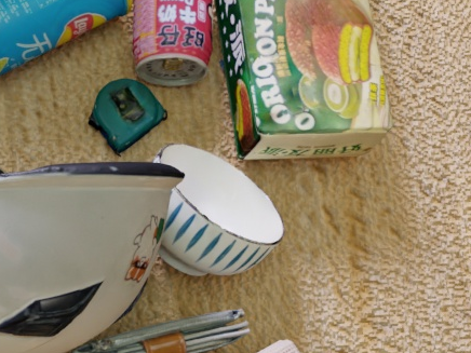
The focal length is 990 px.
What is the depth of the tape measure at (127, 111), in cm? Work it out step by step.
Edge pixels: (97, 130), (149, 88)
True span ≈ 5.5 cm
Span in pixels = √((149 - 97)² + (130 - 88)²) = 67 px
Distance from the camera = focal length · true span / span in pixels = 990 · 5.5 / 67 = 81.3 cm
